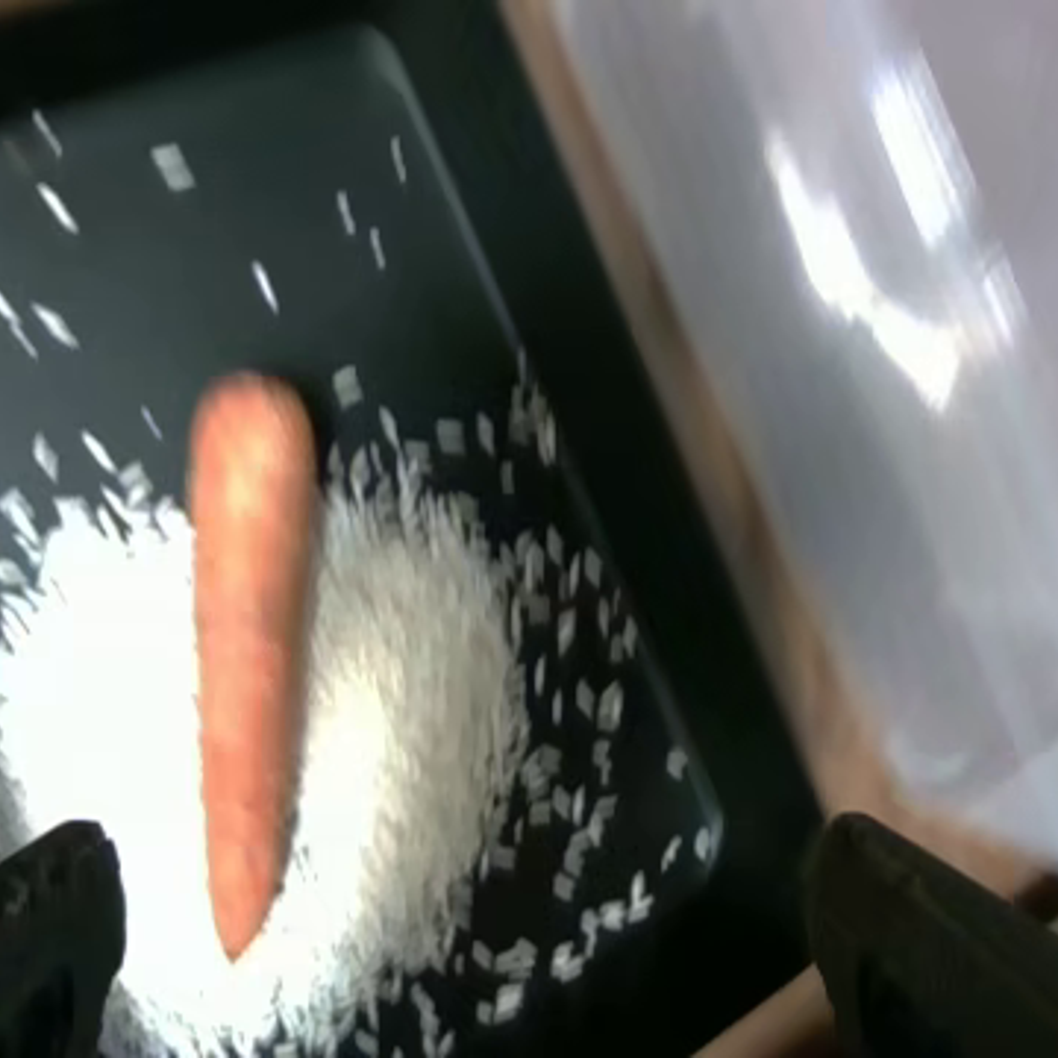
What's the real length of the carrot, longest dimension?
Answer:
12.8 cm
In the real world, how wide is the carrot?
Answer:
2.2 cm
What's the camera depth reading for the carrot?
Answer:
20.3 cm
